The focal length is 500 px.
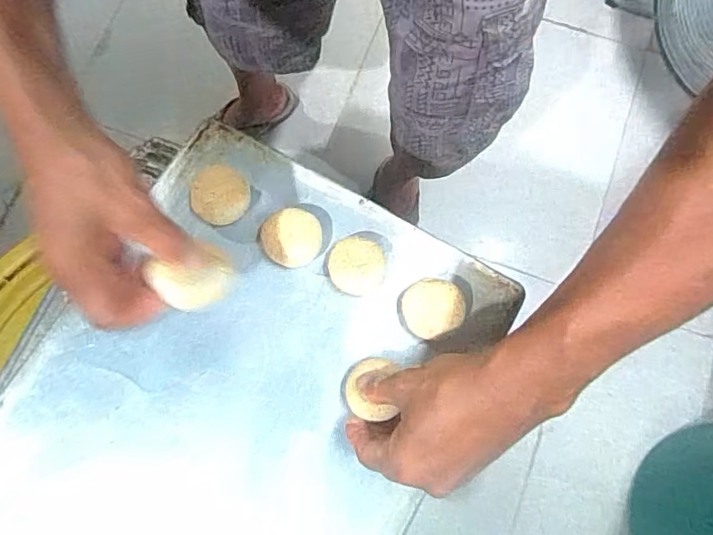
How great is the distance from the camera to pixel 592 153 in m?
1.029

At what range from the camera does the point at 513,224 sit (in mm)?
1037

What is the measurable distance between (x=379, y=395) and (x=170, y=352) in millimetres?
185

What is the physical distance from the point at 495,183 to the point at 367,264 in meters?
0.720

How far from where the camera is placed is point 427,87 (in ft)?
1.754

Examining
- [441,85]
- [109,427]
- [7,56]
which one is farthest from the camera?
[441,85]

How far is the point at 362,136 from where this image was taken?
1.107 m

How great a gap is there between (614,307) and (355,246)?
0.209 metres

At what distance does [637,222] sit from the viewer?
0.243 meters

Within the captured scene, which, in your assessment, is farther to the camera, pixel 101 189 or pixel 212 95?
pixel 212 95

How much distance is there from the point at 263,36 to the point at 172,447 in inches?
20.39

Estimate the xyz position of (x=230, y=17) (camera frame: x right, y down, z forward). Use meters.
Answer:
(-0.159, -0.316, 0.629)

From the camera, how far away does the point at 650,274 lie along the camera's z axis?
234mm

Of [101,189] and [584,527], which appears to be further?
[584,527]

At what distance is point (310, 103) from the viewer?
1.094m

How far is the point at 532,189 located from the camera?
1042 mm

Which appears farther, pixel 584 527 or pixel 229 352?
pixel 584 527

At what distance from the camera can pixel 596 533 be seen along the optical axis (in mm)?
863

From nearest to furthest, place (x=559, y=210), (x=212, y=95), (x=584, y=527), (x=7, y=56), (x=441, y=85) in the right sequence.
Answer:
(x=7, y=56)
(x=441, y=85)
(x=584, y=527)
(x=559, y=210)
(x=212, y=95)

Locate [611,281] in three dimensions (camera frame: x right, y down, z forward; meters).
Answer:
(0.125, 0.007, 0.245)

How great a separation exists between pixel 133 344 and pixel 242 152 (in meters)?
0.193

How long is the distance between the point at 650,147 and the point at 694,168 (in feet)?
3.205

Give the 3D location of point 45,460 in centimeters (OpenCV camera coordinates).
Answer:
(-24.7, 15.4, 39.6)
